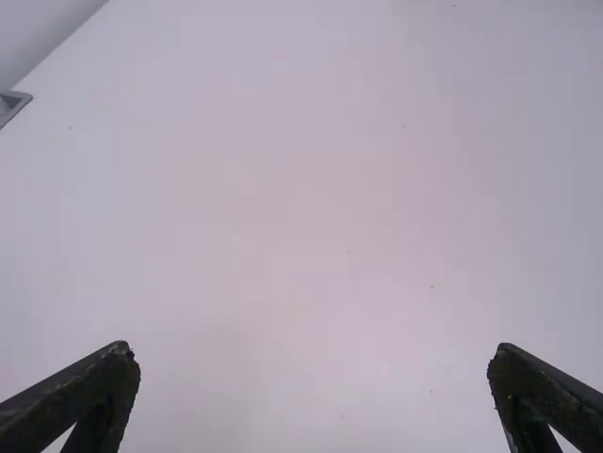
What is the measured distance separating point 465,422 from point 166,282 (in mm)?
184

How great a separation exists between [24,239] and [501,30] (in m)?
0.44

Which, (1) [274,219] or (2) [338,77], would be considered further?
(2) [338,77]

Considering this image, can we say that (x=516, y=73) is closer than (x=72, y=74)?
Yes

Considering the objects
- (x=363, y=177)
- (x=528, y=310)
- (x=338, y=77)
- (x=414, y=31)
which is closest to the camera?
(x=528, y=310)

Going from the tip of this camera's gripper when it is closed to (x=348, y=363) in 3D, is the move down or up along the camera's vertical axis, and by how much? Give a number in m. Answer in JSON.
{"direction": "down", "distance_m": 0.037}

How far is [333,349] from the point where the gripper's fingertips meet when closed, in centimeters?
11.2

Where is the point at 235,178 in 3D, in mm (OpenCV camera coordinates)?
(-54, -37, 269)

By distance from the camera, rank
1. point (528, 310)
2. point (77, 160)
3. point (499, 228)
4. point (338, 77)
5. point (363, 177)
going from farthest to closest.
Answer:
point (338, 77) → point (77, 160) → point (363, 177) → point (499, 228) → point (528, 310)

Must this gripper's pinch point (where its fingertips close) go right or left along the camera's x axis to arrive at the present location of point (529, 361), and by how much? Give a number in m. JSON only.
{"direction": "right", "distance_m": 0.047}

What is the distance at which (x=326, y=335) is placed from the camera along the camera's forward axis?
206mm

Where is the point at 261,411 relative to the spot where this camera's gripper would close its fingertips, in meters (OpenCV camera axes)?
(-0.025, 0.059, 0.093)

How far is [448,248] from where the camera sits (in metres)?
0.23

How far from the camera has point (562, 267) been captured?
0.22 m

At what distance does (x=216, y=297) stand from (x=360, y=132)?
0.16 metres

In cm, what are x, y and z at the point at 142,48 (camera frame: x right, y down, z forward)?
(-16.8, -18.2, 36.7)

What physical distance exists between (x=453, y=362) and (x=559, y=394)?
13.5 cm

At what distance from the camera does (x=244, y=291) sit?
22.3 cm

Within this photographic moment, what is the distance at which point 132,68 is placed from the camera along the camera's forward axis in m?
0.35

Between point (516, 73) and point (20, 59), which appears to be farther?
point (20, 59)

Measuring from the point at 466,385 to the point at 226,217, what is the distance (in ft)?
0.58

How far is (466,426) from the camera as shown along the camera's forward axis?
0.588 feet

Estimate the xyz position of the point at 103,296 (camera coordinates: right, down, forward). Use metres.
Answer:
(-0.128, 0.041, 0.226)

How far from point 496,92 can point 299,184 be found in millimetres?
186

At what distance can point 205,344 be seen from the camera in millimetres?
207

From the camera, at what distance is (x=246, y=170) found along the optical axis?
0.895ft

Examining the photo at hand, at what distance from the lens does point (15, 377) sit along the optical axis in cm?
20.3
